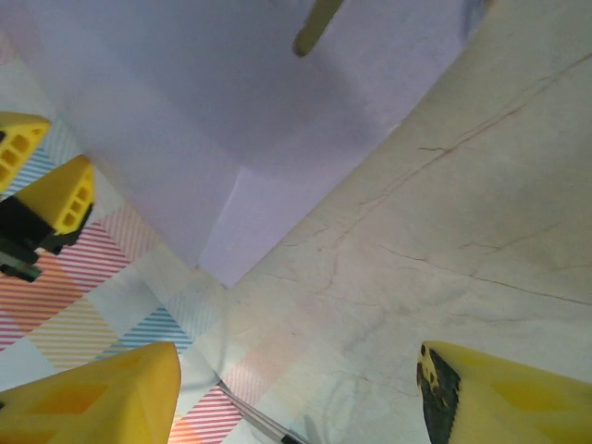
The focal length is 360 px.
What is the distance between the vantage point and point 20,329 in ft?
1.67

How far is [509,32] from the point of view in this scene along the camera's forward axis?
0.218 ft

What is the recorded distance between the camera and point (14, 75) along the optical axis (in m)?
0.37

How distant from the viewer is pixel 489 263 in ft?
0.32

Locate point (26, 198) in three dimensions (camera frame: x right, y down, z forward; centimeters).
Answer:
(-20.5, -1.9, 27.8)

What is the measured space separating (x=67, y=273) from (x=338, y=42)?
58.9 cm

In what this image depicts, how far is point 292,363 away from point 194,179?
0.15 m

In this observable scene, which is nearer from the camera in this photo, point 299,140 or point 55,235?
point 299,140

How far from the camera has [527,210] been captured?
0.08 metres

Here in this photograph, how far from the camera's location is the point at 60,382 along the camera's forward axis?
71 mm

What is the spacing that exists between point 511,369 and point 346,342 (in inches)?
4.72

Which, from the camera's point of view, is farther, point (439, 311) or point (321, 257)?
point (321, 257)

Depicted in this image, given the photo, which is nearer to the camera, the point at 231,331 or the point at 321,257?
the point at 321,257

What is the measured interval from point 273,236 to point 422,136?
0.323 ft

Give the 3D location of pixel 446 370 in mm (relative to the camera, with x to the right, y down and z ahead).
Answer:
(33, 31, 77)

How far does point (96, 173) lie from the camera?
36.2 centimetres

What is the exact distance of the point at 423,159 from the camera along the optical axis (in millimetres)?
95

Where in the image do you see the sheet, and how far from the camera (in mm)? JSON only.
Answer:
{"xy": [277, 102], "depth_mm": 120}
